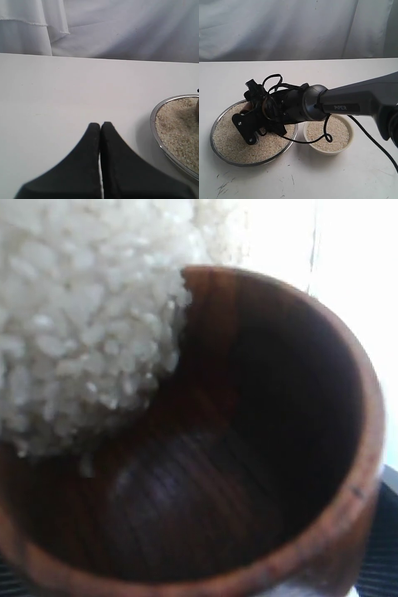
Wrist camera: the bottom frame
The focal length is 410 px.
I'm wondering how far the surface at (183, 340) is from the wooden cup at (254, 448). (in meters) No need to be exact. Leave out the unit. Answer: 0.04
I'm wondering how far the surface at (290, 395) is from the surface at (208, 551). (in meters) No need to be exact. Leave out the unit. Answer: 0.05
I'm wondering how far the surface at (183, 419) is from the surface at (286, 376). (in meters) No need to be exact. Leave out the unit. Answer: 0.04
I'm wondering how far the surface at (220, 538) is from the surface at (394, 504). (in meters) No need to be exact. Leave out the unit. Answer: 0.05
